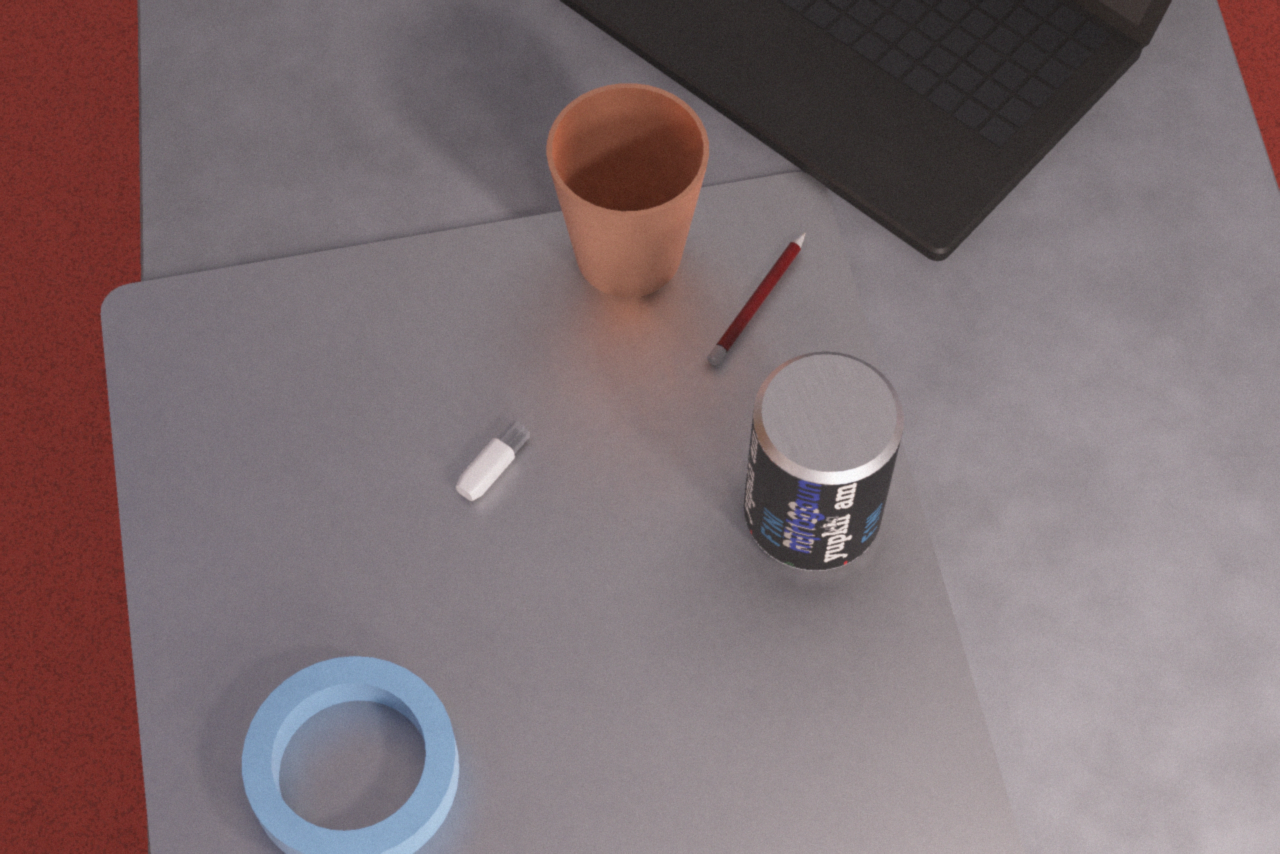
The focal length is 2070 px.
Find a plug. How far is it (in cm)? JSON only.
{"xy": [492, 461], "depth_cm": 110.7}
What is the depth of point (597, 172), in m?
1.162
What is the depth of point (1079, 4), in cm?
125.9
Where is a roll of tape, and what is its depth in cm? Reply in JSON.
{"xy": [325, 693], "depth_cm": 103.8}
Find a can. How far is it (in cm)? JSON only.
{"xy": [821, 459], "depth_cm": 99.7}
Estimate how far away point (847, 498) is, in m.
1.012
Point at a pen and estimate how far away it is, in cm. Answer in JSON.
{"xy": [755, 301], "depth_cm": 116.0}
